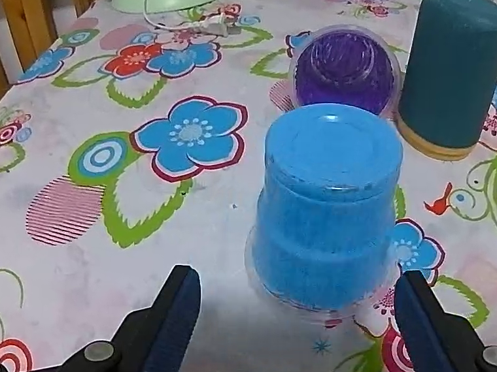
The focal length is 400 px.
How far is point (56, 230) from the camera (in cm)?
21.2
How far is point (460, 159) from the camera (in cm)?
27.2
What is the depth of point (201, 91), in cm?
32.8
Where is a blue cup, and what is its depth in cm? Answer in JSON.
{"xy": [320, 243], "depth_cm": 15.3}
